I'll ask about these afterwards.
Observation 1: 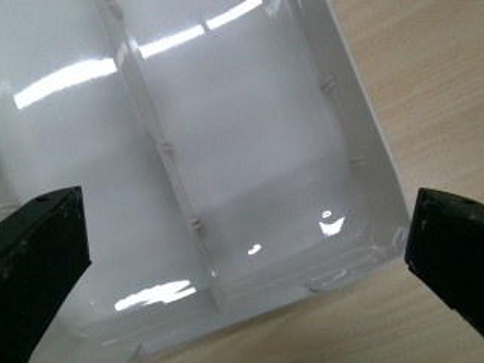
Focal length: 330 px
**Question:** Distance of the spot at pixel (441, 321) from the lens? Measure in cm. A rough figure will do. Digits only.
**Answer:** 16

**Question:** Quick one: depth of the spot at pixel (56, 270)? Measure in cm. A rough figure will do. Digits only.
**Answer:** 7

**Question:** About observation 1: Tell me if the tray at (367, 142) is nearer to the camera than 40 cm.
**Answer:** Yep.

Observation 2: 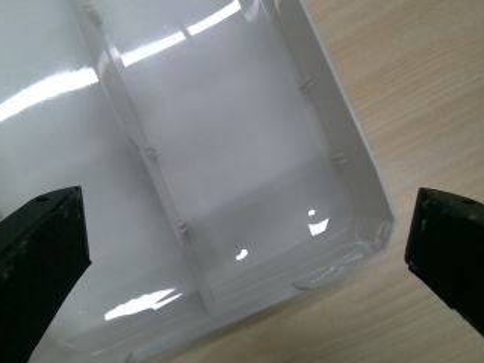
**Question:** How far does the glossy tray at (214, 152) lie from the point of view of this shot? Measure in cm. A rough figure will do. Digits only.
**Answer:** 16

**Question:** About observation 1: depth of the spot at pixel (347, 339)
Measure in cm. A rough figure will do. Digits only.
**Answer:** 16

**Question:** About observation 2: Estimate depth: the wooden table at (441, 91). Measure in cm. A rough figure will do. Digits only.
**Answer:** 17

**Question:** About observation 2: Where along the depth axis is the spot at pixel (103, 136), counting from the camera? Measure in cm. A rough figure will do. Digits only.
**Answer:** 16

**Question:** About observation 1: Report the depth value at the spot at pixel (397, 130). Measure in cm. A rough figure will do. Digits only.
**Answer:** 17

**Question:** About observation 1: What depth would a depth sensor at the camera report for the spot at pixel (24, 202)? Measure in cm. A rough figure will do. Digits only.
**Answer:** 16

